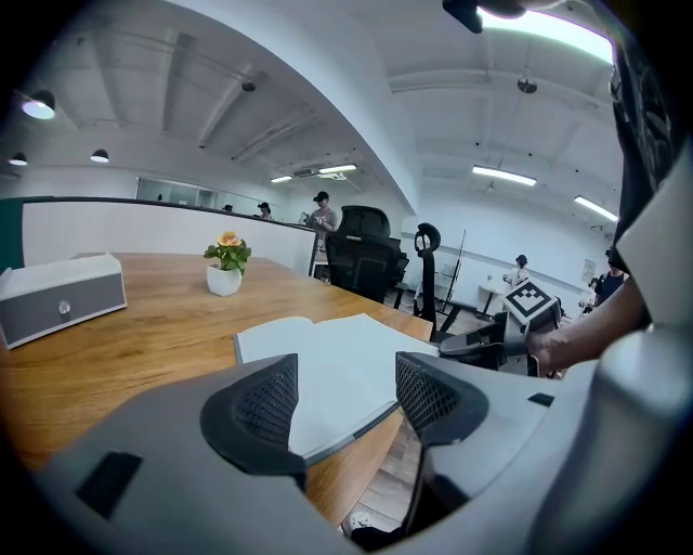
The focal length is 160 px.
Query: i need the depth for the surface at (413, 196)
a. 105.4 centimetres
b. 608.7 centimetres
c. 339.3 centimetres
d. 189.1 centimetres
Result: c.
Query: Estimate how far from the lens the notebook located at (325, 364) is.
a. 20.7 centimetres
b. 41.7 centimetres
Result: a.
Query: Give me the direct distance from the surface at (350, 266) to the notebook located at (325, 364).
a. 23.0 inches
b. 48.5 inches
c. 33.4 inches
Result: c.
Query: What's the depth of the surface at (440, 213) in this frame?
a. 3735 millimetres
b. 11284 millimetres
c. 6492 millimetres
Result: a.
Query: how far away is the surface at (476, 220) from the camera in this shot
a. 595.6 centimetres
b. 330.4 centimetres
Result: b.
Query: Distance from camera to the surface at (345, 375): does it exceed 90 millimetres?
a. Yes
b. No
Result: a.
